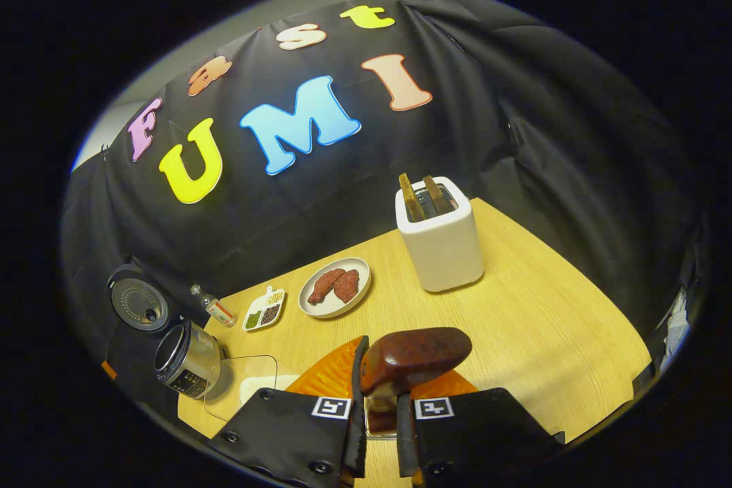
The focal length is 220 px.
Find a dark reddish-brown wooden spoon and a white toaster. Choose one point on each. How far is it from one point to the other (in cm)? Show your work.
Dark reddish-brown wooden spoon: pixel (415, 352), depth ~ 6.7 cm
White toaster: pixel (440, 244), depth ~ 31.0 cm
Gap across the image ~ 8.7 cm
Depth gap = 31.0 - 6.7 = 24.3 cm
Total distance = sqrt(gap across the image**2 + depth gap**2) = sqrt(8.7**2 + 24.3**2) = 25.8 cm
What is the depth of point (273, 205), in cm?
64.1
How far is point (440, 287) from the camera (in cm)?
36.8
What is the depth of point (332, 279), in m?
0.530
